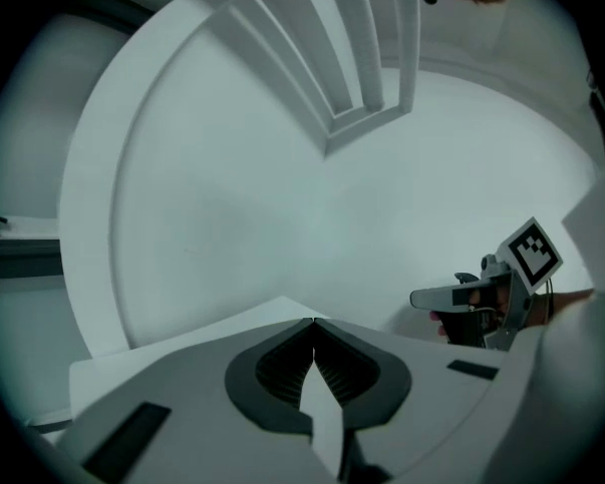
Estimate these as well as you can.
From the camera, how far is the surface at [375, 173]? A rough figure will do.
Its depth is about 0.77 meters.
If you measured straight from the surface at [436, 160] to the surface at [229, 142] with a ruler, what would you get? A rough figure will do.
Best guess: 0.99 meters.
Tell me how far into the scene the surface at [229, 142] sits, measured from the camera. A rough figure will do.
Close to 0.38 meters.
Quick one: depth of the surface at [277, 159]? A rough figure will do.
The depth is 0.57 meters.
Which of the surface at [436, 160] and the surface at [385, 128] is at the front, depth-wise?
the surface at [436, 160]
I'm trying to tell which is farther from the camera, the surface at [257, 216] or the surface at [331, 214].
The surface at [331, 214] is further.
